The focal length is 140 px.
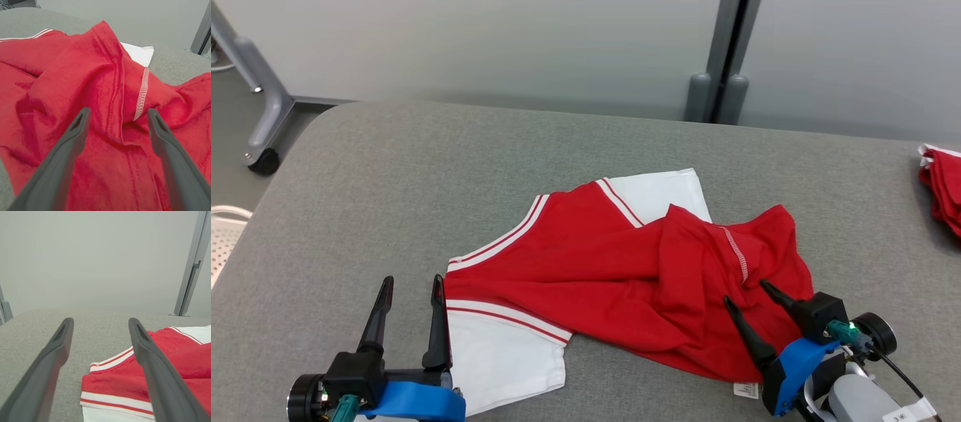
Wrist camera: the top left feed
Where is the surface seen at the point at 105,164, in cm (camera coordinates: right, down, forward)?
(0.0, 4.8, 11.8)

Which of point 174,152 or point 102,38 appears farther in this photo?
point 102,38

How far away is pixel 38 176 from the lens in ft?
0.20

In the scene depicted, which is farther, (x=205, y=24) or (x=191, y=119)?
(x=205, y=24)

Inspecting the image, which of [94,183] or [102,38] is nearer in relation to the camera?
[94,183]

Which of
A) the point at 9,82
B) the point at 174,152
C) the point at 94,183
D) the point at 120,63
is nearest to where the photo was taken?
the point at 174,152

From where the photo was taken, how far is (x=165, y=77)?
20.5 centimetres

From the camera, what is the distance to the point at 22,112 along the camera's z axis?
0.459 ft

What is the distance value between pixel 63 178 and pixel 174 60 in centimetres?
25.5

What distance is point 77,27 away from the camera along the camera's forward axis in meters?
0.35

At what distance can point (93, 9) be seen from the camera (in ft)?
2.25

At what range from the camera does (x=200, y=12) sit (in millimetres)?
424

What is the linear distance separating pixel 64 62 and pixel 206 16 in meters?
0.52

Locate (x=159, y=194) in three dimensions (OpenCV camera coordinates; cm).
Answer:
(4.1, 6.7, 10.4)

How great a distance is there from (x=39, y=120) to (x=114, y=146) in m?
0.07

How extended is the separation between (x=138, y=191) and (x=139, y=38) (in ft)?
1.00

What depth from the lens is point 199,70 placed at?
0.741ft

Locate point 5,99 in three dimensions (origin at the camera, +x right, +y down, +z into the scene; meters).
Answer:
(-0.097, -0.005, 0.147)

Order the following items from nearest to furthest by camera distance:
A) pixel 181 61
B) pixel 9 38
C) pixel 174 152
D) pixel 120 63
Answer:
1. pixel 174 152
2. pixel 120 63
3. pixel 181 61
4. pixel 9 38

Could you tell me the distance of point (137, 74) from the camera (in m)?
0.14

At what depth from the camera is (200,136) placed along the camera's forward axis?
0.13 meters

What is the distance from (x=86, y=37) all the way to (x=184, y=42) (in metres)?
0.50

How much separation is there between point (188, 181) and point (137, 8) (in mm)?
651
